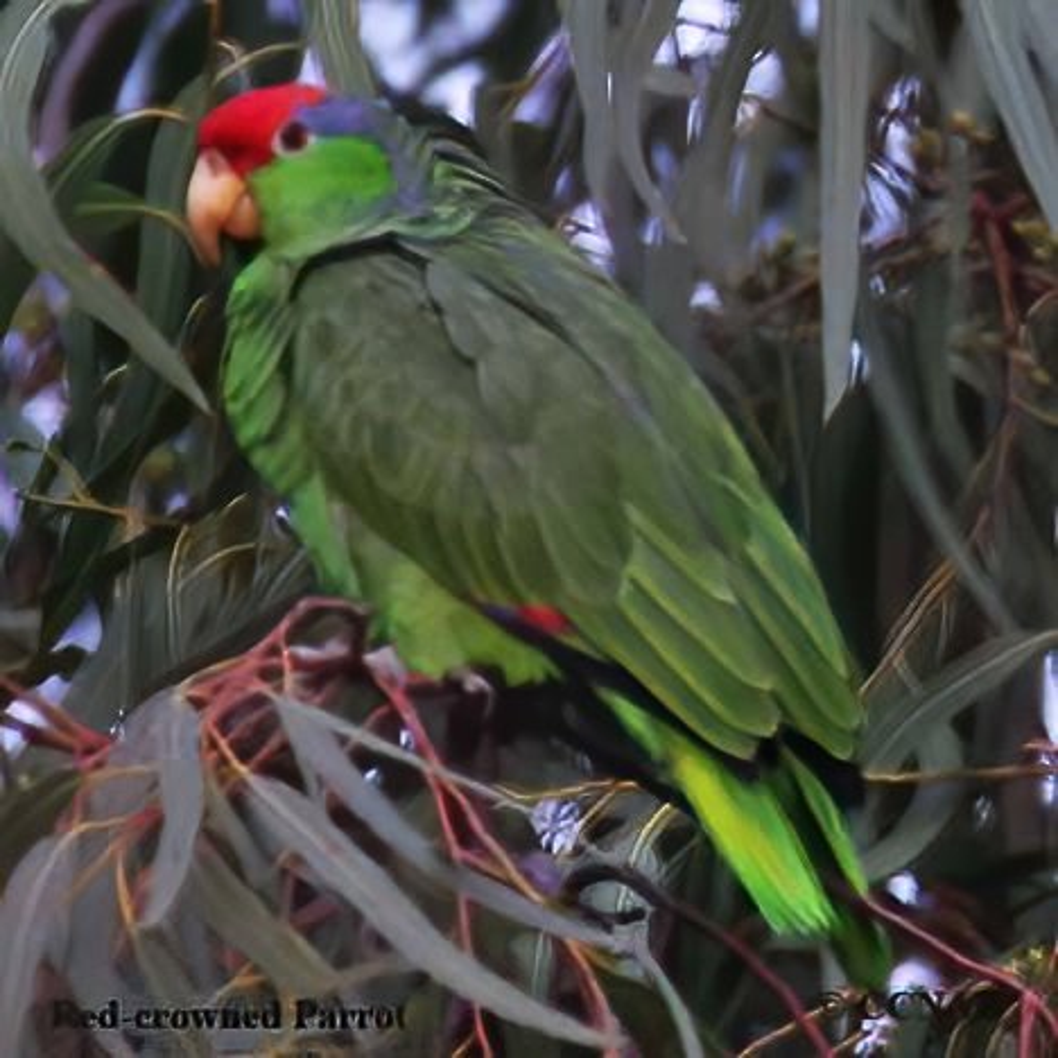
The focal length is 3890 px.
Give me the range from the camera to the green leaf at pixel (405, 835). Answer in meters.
Approximately 1.118 m

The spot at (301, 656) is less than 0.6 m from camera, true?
No

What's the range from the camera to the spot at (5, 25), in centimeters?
Approximately 125.1 cm

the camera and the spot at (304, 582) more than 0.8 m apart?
Yes

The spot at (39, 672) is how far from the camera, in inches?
Approximately 48.7 in

